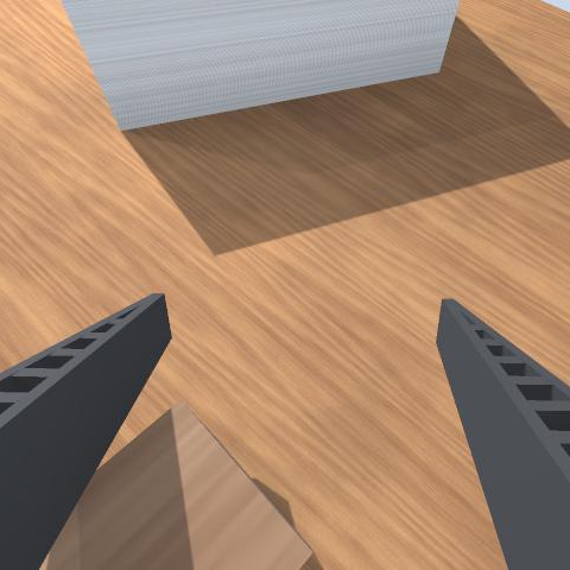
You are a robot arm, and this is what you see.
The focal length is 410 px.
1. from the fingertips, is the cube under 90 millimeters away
yes
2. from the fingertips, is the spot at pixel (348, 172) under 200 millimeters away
yes
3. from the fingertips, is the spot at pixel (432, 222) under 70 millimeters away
no
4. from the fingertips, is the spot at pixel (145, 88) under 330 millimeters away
yes
